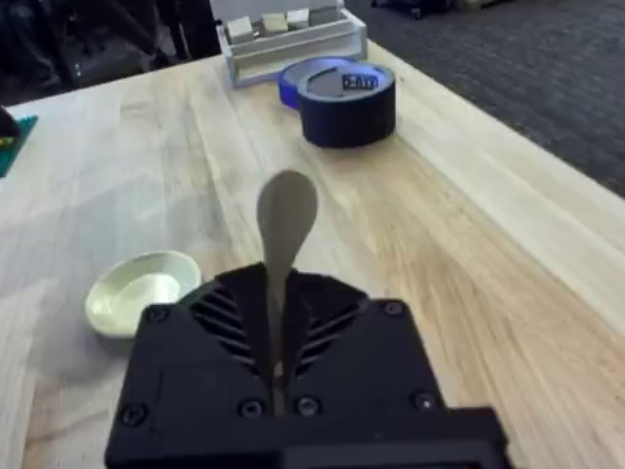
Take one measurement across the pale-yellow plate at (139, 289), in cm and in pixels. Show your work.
Real span ≈ 7.7 cm
Edges: (92, 325), (183, 254)
Span in pixels = √((183 − 92)² + (325 − 254)²) = 115 px
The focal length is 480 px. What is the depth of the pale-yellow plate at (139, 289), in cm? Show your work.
Depth = focal length × real span ÷ span in pixels = 480 × 7.7 ÷ 115 = 32.1 cm
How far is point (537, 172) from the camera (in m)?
0.369
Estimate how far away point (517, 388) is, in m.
0.235
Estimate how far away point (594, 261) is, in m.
0.290
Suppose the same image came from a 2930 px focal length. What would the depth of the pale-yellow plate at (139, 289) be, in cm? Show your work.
Depth = focal length × real span ÷ span in pixels = 2930 × 7.7 ÷ 115 = 196.2 cm
